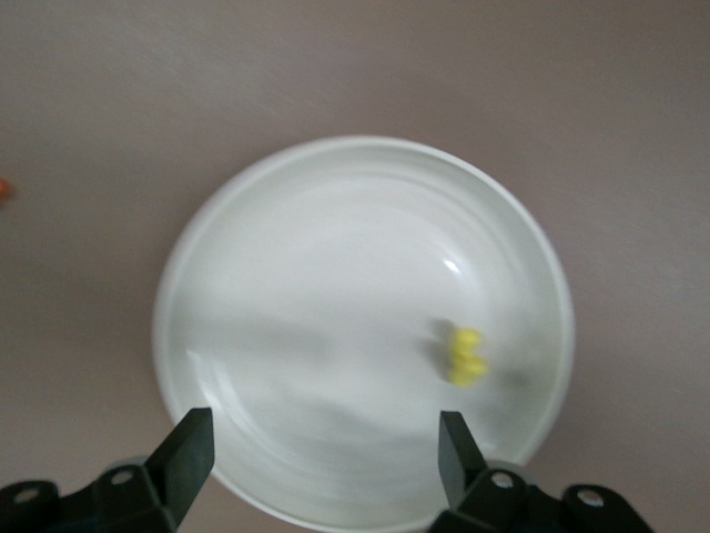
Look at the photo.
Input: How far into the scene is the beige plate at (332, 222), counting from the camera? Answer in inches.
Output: Approximately 8.5 inches.
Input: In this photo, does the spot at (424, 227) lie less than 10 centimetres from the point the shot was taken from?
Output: no
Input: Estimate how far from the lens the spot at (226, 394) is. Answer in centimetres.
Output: About 22.4 centimetres from the camera.
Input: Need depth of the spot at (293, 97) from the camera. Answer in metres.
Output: It's about 0.214 metres away.
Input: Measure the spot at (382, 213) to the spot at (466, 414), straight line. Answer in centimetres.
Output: Straight line: 11.6 centimetres.
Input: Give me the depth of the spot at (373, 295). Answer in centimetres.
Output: Approximately 22.2 centimetres.
